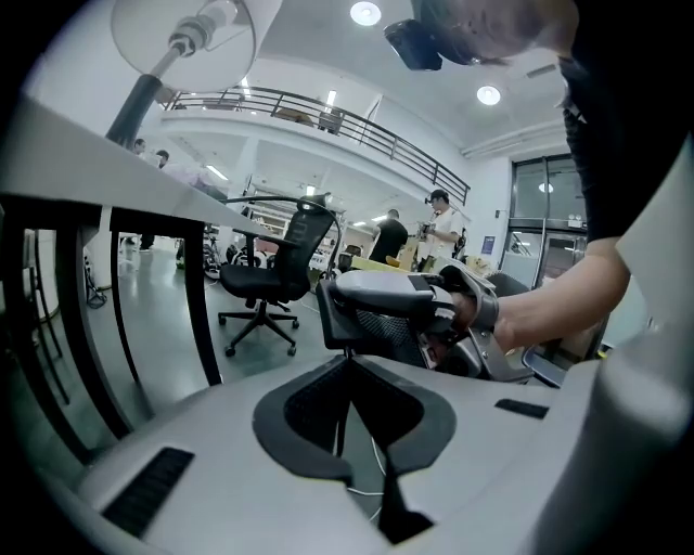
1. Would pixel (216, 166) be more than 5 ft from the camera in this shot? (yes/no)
yes
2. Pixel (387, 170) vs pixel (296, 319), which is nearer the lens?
pixel (296, 319)
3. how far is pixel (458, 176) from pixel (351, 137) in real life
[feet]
10.3
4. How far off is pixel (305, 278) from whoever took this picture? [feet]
3.5
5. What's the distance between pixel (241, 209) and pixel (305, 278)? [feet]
7.8
